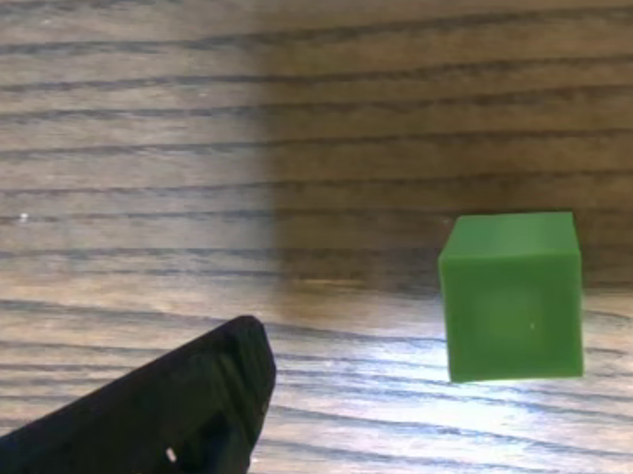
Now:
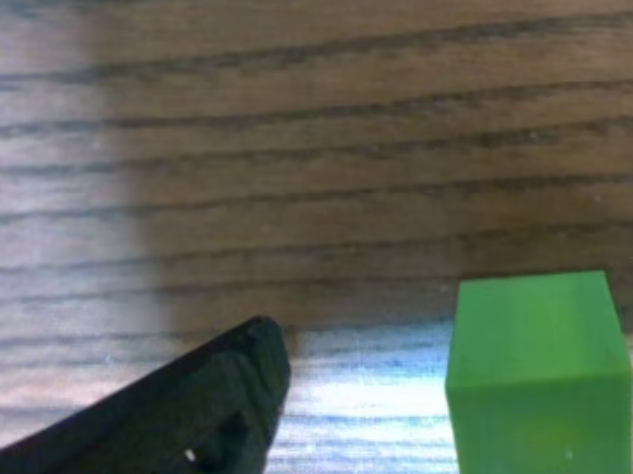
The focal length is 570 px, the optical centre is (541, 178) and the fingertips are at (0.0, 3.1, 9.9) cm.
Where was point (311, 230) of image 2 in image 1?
[347, 167]
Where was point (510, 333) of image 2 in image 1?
[489, 236]
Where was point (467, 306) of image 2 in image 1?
[461, 227]
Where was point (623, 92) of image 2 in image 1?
[583, 67]
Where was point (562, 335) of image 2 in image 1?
[531, 237]
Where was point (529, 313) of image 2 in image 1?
[506, 228]
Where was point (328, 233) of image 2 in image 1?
[360, 171]
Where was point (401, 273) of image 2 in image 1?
[413, 207]
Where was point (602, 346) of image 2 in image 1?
[556, 242]
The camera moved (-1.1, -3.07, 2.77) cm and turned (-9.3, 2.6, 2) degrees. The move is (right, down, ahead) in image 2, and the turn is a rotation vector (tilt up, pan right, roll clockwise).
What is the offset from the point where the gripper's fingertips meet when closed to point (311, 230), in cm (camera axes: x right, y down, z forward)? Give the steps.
Same point in image 1: (347, 167)
Lens distortion: small
With the camera's turn undone = (347, 167) rotated by (9.3, -2.6, -2) degrees = (312, 80)
Parallax in y = 80 − 230 = -150 px
Pixels from centre = 80 − 178 = -98 px
Depth = (focal length × move down − pixels from centre × move ahead) / parallax = (570 × (-3.07) − (-98) × 2.77) / (-150) = (-1749.9 − (-271.46)) / (-150) = -1478.44 / (-150) = 9.9 cm
Right of the camera = (x − centre x) × depth / focal length = (311 − 541) × 9.9 / 570 = -4.0 cm
Down from the camera = (y − centre y) × depth / focal length = (230 − 178) × 9.9 / 570 = 0.9 cm
From the fingertips = (right, down, depth) − fingertips = (-4.0, 0.9, 9.9) − (0.0, 3.1, 9.9) = (-4.0, -2.2, 0.0) cm
Between the fingers? no
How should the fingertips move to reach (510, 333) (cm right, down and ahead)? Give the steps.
Same point in image 1: (489, 236)
Lens distortion: small
With the camera's turn undone = (489, 236) rotated by (9.3, -2.6, -2) degrees = (463, 146)
Parallax in y = 146 − 333 = -187 px
Pixels from centre = 146 − 178 = -32 px
Depth = (focal length × move down − pixels from centre × move ahead) / parallax = (570 × (-3.07) − (-32) × 2.77) / (-187) = (-1749.9 − (-88.64)) / (-187) = -1661.26 / (-187) = 8.9 cm
Right of the camera = (x − centre x) × depth / focal length = (510 − 541) × 8.9 / 570 = -0.5 cm
Down from the camera = (y − centre y) × depth / focal length = (333 − 178) × 8.9 / 570 = 2.4 cm
From the fingertips = (right, down, depth) − fingertips = (-0.5, 2.4, 8.9) − (0.0, 3.1, 9.9) = (-0.5, -0.7, -1.0) cm
Between the fingers? maybe
